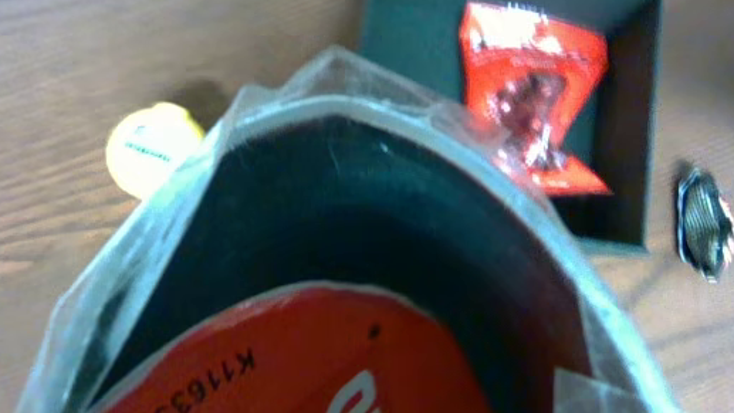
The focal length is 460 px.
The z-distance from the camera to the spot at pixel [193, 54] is 0.37 meters.
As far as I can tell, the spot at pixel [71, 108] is 0.36 meters from the camera.
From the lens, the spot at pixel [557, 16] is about 0.35 meters away.
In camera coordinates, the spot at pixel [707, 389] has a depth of 0.35 meters.
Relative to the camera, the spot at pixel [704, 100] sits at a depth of 0.38 meters.
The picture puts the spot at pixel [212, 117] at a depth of 0.37 meters.
